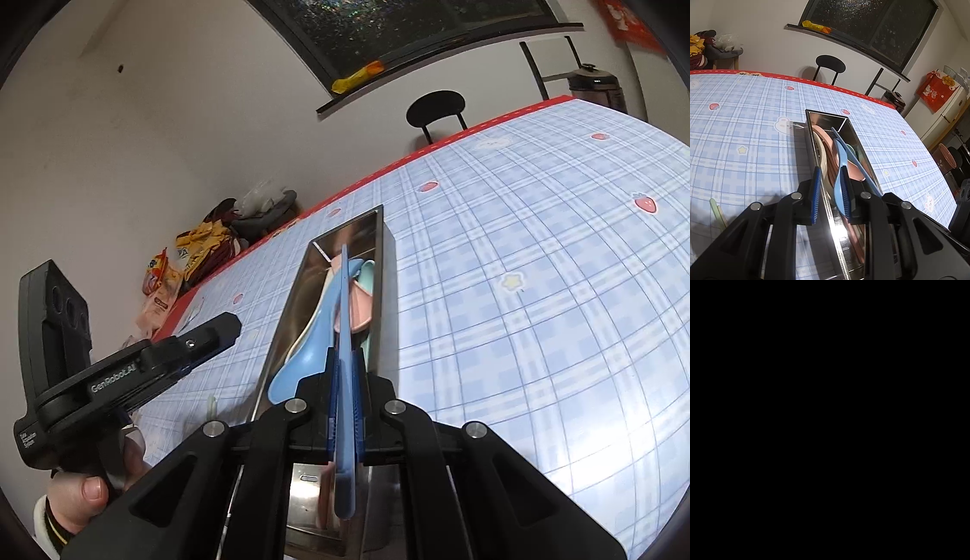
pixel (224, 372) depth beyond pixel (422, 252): 5.8 centimetres
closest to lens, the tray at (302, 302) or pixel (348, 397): pixel (348, 397)
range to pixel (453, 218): 24.2 centimetres
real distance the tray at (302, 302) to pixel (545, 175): 27.8 centimetres
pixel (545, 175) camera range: 19.8 centimetres
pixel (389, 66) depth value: 84.4 centimetres
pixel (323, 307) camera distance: 19.8 centimetres
